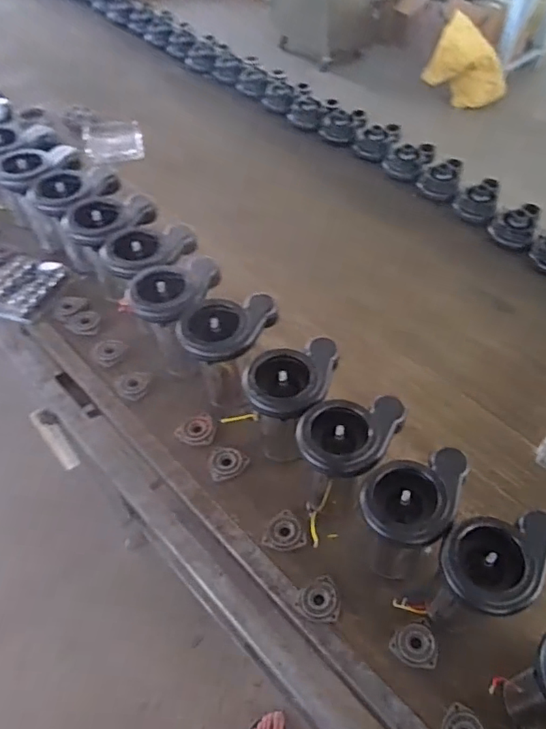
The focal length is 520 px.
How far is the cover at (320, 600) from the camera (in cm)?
77.0
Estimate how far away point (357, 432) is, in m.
0.729
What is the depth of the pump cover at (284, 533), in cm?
82.7
